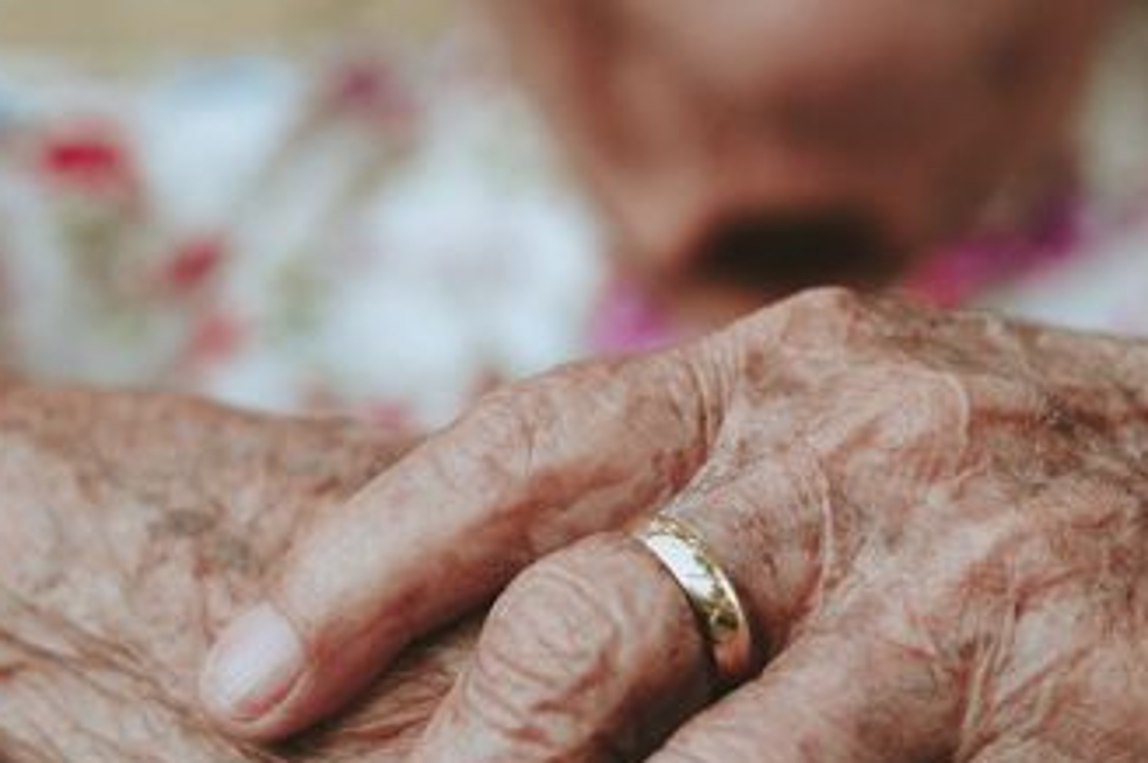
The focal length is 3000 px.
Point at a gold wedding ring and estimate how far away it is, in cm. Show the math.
Pixel: (705, 593)
Opposite edges: (659, 516), (747, 677)
Span in pixels = √((747 − 659)² + (677 − 516)²) = 183 px
True span ≈ 1.9 cm
Distance = focal length × true span / span in pixels = 3000 × 1.9 / 183 = 31.1 cm
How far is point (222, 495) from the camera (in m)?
0.34
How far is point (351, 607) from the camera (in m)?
0.32
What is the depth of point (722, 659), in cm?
31.2
